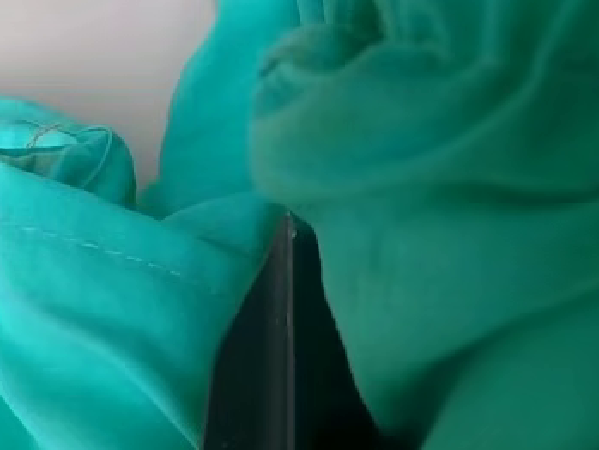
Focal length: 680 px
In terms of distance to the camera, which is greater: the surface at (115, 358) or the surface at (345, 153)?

the surface at (115, 358)

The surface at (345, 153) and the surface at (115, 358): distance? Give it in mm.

roughly 46mm

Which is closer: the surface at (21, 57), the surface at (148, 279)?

the surface at (148, 279)

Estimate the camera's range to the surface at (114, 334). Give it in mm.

roughly 90mm

